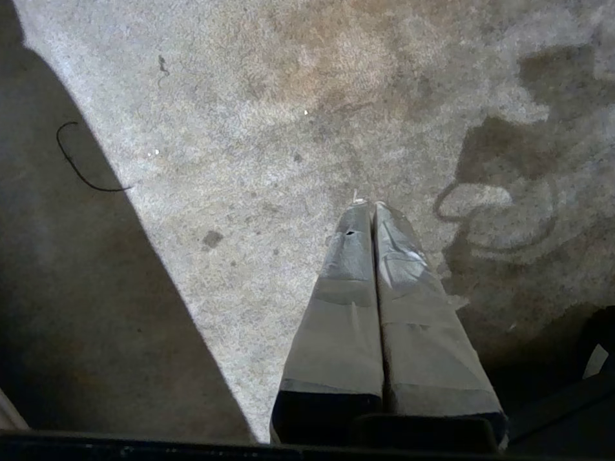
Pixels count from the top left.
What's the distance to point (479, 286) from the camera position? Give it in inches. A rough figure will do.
19 inches, roughly.
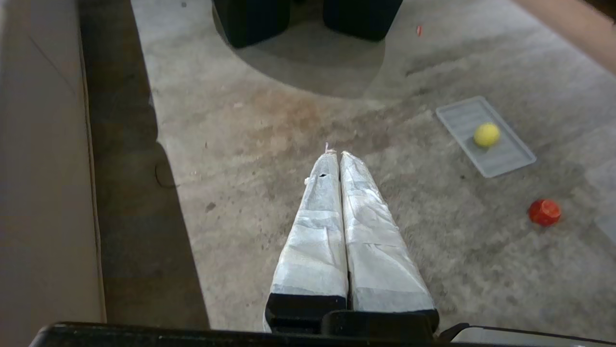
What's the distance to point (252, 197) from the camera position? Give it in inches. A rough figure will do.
31 inches, roughly.
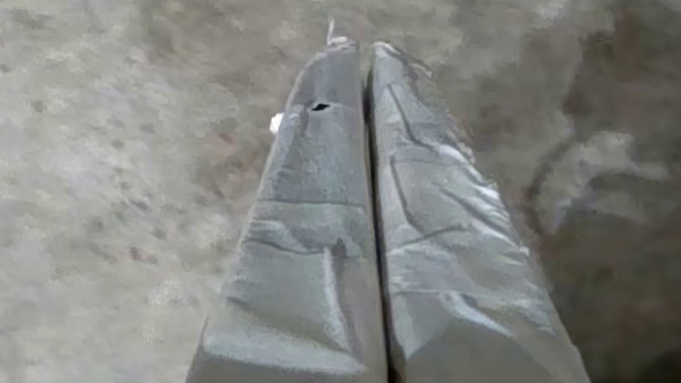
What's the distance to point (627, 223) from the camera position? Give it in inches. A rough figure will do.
22 inches, roughly.
